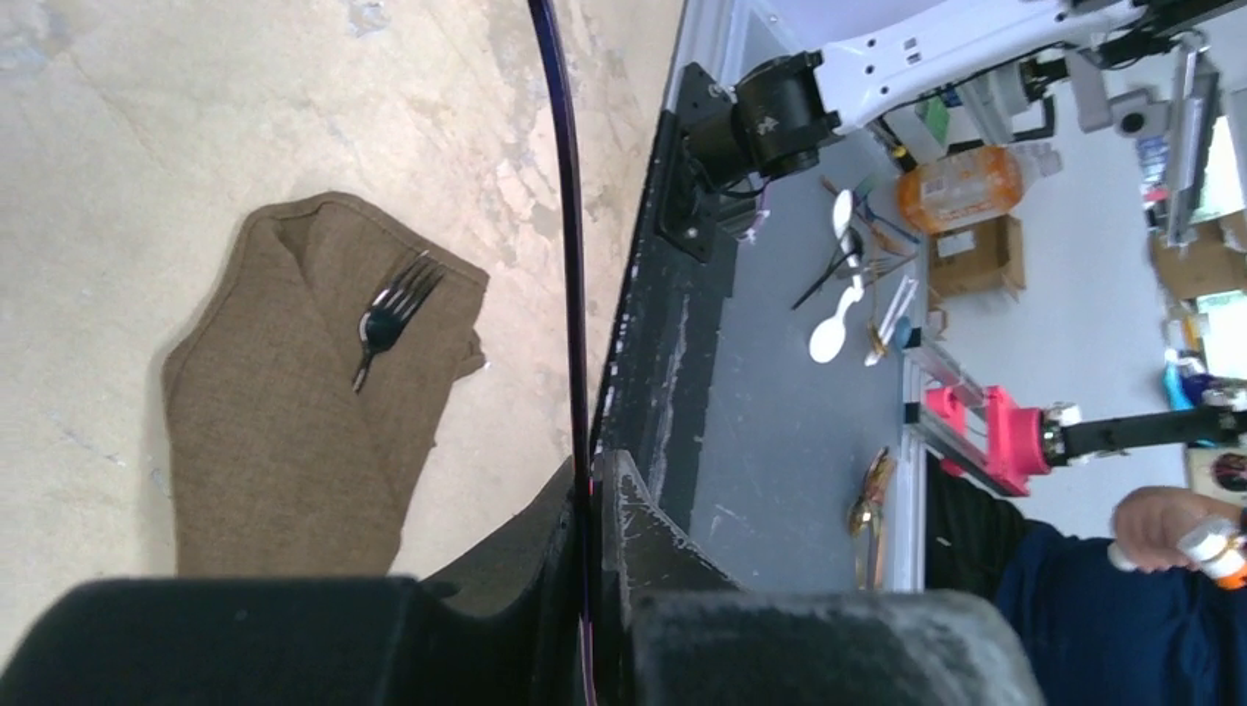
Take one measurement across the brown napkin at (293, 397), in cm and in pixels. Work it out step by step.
Actual span ≈ 12.8 cm
Endpoints: (179, 345), (425, 458)
Apparent span = √((425 - 179)² + (458 - 345)²) = 271 px
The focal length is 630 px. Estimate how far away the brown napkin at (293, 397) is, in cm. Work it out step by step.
Depth = focal length × actual span / apparent span = 630 × 12.8 / 271 = 29.8 cm
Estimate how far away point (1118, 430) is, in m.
0.922
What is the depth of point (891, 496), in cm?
78.8
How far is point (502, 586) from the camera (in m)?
0.077
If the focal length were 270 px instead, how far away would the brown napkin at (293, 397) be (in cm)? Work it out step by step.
Depth = focal length × actual span / apparent span = 270 × 12.8 / 271 = 12.8 cm
